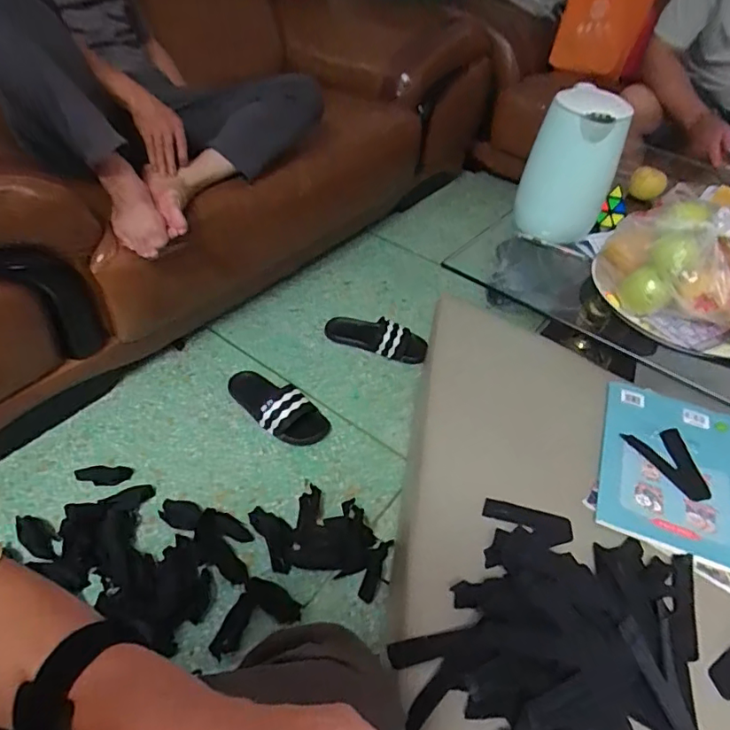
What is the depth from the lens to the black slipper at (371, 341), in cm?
125.9
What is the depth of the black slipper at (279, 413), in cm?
110.6
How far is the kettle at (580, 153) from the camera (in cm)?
93.6
